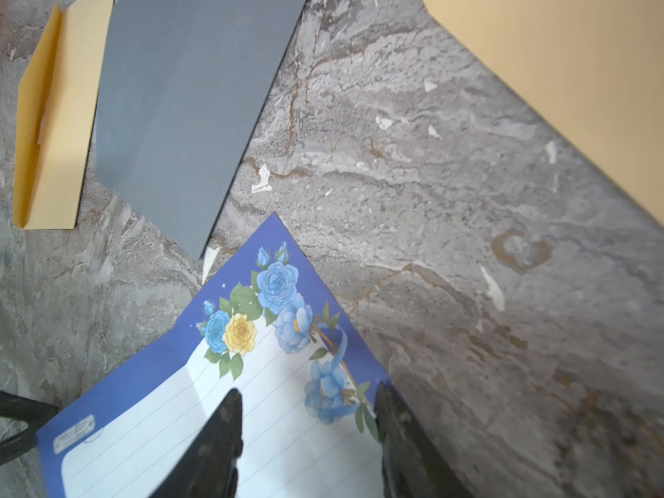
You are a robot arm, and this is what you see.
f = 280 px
Check the photo: how much farther is the letter paper at [169, 431] than the spot at [449, 385] (m)? Use a full sentence. From the camera, the letter paper at [169, 431] is more distant than the spot at [449, 385] by 0.047 m.
ok so the spot at [105, 84] and the spot at [321, 105], which one is further away from the camera in this shot
Use a full sentence. Measured from the camera, the farther of the spot at [105, 84] and the spot at [321, 105] is the spot at [105, 84].
How far are the letter paper at [169, 431] and the spot at [105, 84] from each other (m)? Use a full sentence. From the letter paper at [169, 431] to the spot at [105, 84] it is 0.250 m.
distance camera the spot at [94, 385]
In m, please. Use a full sentence. The estimated depth of the spot at [94, 385] from the camera is 0.174 m.
What depth does the camera see the spot at [40, 251] at (m)? Use a full sentence. The camera is separated from the spot at [40, 251] by 0.234 m.
